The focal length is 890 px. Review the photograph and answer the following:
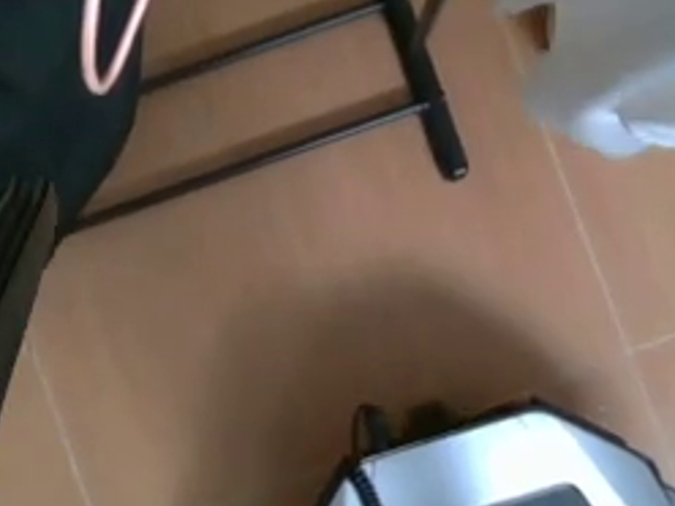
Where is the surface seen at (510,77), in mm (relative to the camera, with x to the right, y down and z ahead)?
(255, -265, 1346)

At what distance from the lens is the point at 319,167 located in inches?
52.62

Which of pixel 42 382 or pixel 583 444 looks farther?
pixel 42 382

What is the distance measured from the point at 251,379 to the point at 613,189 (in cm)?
60.7

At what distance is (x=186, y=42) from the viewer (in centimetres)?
133.5

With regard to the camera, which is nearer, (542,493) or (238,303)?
(542,493)

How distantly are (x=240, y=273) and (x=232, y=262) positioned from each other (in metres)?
0.02

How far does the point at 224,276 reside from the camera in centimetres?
132.6

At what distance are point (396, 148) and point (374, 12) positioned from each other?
20.6 cm

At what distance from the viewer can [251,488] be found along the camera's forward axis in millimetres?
1313

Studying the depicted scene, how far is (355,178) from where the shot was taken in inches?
52.67

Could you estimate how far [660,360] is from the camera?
1.34m

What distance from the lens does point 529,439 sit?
3.516 feet

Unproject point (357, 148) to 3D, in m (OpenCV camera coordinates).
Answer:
(0.028, -0.159, 1.340)

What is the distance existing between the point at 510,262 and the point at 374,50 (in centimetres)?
37.6

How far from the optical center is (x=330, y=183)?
4.383 feet

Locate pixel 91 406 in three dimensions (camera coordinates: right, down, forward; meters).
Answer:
(-0.364, 0.224, 1.311)

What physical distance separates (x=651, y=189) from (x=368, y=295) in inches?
17.76

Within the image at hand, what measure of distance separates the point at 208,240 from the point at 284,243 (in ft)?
0.37

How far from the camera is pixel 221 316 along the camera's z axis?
1323 millimetres

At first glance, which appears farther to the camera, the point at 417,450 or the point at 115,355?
the point at 115,355
